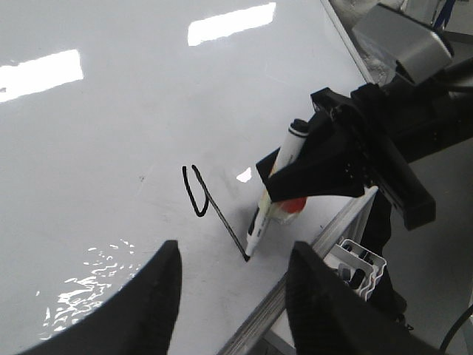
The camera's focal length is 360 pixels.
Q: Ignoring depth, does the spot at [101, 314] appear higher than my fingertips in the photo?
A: no
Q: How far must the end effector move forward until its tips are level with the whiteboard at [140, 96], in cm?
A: 21.3 centimeters
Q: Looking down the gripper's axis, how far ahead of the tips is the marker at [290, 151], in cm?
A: 17.0 centimeters
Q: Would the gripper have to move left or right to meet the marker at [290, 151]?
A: right
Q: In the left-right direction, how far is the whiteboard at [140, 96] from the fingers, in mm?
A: left by 78 millimeters
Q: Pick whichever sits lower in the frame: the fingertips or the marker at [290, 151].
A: the fingertips
